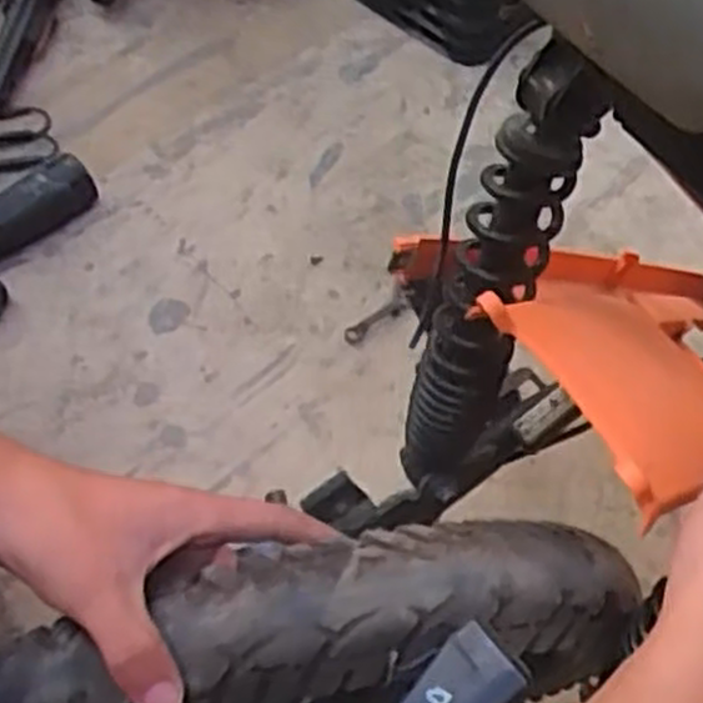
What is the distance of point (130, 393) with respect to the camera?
89.6cm

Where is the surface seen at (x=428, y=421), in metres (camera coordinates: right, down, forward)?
(0.046, 0.041, 0.580)

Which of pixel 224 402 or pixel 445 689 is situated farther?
pixel 224 402

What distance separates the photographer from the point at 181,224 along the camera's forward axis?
984 millimetres

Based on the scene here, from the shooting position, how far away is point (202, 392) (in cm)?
89.7

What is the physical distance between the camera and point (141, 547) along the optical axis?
16.26 inches

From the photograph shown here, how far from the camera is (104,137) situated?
103.1 centimetres

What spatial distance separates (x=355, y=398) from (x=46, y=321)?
28.8 cm

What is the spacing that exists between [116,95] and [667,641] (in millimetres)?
912

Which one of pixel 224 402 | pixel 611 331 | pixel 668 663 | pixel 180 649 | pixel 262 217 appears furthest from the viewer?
pixel 262 217

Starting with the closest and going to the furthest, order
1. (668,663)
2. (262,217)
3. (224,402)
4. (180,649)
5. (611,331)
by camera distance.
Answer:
1. (668,663)
2. (180,649)
3. (611,331)
4. (224,402)
5. (262,217)

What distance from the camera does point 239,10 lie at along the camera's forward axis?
1.146 m

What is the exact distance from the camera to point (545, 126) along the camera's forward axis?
441 millimetres

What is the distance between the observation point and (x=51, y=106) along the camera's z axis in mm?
1053

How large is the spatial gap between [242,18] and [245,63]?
8.1 centimetres

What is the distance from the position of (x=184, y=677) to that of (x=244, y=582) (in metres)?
0.042

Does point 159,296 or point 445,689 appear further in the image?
point 159,296

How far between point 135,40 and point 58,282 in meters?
0.326

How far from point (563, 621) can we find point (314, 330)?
512 mm

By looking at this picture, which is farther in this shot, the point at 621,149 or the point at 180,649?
the point at 621,149

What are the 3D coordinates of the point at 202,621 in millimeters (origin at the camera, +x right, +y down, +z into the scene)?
(-58, 108, 407)

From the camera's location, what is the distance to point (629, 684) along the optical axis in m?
0.316

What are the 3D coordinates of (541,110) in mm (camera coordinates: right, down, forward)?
(87, -110, 443)
